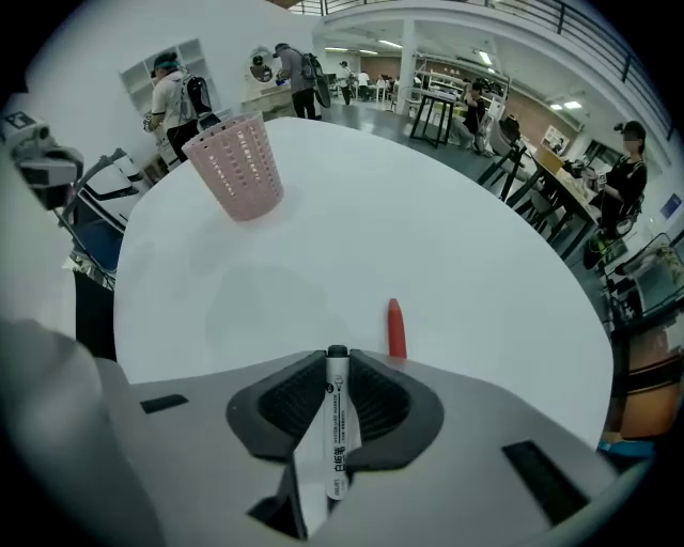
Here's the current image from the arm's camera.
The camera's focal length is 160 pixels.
The red marker @ 397,327 is how far from the camera? Report lengths in centimeters.

11.1 centimetres

Give me the depth of the point at 440,144. Report lengths in centimeters.

196.4 centimetres

How far off is the point at 263,245 from whoever took this picture? Report lengths in centimeters.

16.1 centimetres

How far back from the lens is the point at 425,243? Report lengths in centimeters.

15.5 centimetres

What's the distance to the point at 253,362 from the camera position? Report lengths in centimeters.

10.8 centimetres

